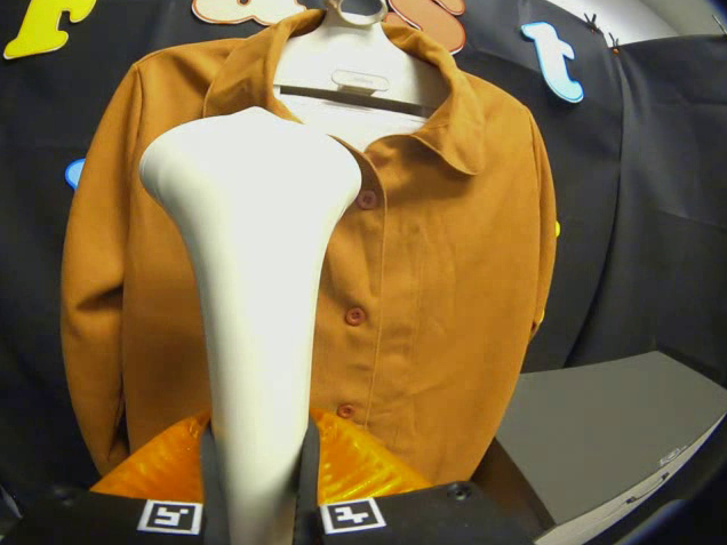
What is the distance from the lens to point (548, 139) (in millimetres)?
792

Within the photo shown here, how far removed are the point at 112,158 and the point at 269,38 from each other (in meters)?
0.163

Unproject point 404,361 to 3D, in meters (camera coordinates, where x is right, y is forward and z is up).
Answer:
(0.036, 0.301, -0.083)

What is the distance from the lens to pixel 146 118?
22.2 cm

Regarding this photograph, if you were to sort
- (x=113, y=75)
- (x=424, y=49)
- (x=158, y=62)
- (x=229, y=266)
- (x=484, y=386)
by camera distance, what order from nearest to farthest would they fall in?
(x=229, y=266) → (x=158, y=62) → (x=424, y=49) → (x=484, y=386) → (x=113, y=75)

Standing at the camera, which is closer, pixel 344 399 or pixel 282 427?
pixel 282 427

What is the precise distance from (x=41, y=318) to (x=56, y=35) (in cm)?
69.1

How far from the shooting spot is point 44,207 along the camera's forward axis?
19.08 inches

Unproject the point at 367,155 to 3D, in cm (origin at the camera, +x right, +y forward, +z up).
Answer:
(0.6, 26.0, 9.6)

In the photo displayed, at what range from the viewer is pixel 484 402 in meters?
0.323

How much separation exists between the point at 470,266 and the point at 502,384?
5.21 inches

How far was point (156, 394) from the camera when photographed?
0.245 metres

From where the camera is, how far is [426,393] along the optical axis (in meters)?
0.312

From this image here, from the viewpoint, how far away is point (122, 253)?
233mm

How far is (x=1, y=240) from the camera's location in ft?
1.516

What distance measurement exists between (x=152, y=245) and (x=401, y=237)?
0.185 meters

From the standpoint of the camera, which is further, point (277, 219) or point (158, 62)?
point (158, 62)

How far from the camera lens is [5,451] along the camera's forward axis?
56.2 cm

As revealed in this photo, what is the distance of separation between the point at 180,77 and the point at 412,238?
0.777 ft

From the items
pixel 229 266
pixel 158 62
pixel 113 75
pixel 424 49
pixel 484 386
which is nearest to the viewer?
pixel 229 266

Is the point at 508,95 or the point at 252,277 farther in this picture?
the point at 508,95

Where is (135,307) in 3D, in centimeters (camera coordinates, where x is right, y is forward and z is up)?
(-16.2, 23.3, -3.2)

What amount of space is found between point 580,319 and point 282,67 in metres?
1.068
